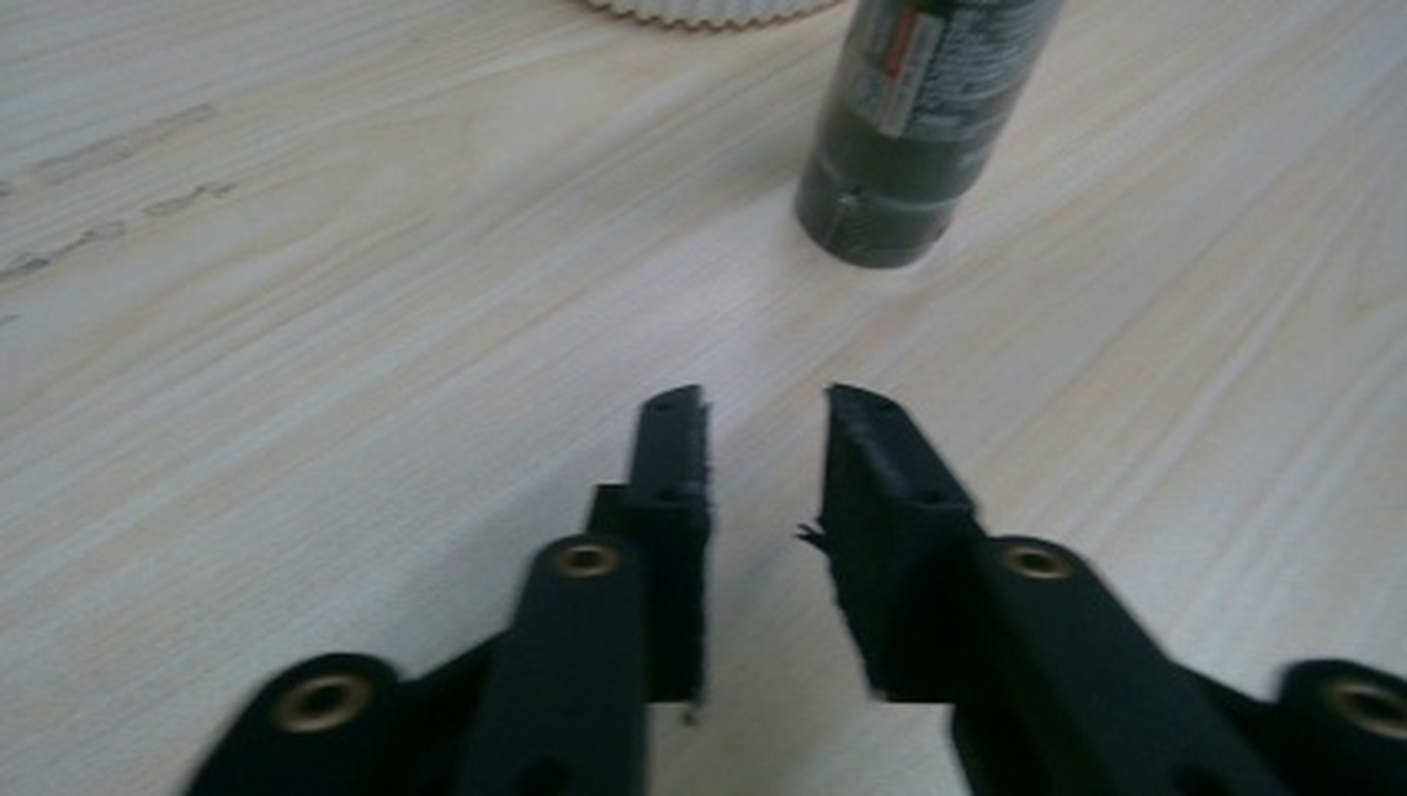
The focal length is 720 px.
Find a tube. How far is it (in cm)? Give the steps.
Location: (917, 114)
Opposite edges: (838, 73), (989, 149)
Span in the image = √((989 − 838)² + (149 − 73)²) = 169 px
Real span ≈ 3.5 cm
Distance = focal length × real span ÷ span in the image = 720 × 3.5 ÷ 169 = 14.9 cm
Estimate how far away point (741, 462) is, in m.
0.146
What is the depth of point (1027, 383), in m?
0.163
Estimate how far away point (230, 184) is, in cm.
16.5
